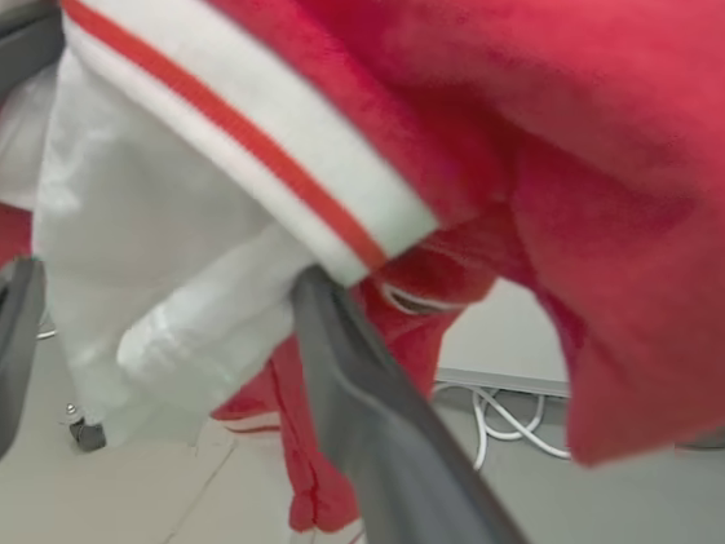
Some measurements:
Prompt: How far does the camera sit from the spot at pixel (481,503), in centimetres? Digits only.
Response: 7.5

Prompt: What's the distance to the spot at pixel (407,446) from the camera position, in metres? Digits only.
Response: 0.080

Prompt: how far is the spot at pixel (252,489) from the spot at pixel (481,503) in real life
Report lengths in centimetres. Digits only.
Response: 76.0

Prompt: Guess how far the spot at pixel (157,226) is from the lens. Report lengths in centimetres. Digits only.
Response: 11.2

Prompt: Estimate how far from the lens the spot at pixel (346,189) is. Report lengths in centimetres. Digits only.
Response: 9.5

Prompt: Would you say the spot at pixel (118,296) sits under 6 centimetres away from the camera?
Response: no

